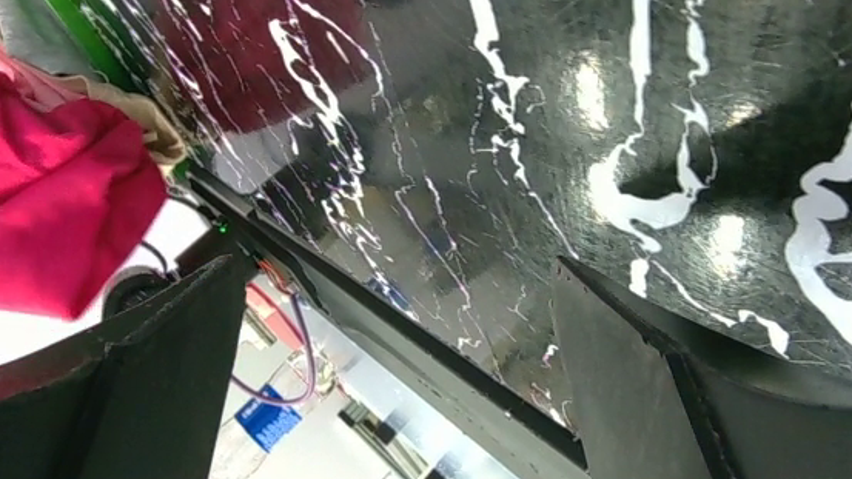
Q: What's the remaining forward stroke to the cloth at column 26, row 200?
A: 18.5 cm
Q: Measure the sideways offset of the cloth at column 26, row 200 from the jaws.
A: Left: 26.1 cm
